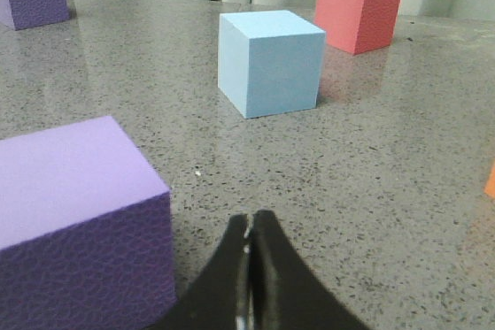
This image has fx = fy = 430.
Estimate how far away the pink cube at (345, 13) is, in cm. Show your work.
Physical size ≈ 8.4 cm
Endpoints: (316, 8), (394, 24)
Size in the image = sqrt((394 - 316)^2 + (24 - 8)^2) = 80 px
Depth = focal length * physical size / size in the image = 430 * 8.4 / 80 = 45.1 cm
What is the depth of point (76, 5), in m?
0.546
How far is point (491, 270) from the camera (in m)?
0.199
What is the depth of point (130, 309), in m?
0.158
